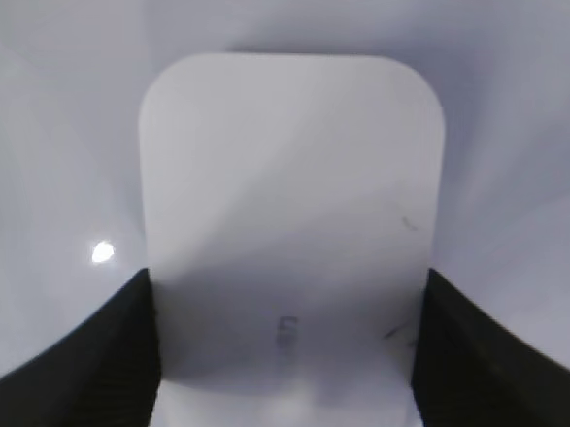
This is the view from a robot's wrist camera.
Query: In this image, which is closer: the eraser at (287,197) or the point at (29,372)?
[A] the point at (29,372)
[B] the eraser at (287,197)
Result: A
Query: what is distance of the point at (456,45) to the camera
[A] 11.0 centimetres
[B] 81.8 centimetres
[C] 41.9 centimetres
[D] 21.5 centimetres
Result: A
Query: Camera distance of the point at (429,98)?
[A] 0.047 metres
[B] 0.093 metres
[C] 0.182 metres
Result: B
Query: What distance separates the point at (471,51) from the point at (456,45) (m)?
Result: 0.004 metres.
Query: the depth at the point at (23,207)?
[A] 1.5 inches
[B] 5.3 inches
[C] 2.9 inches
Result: B
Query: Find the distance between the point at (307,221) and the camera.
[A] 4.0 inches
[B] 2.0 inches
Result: A
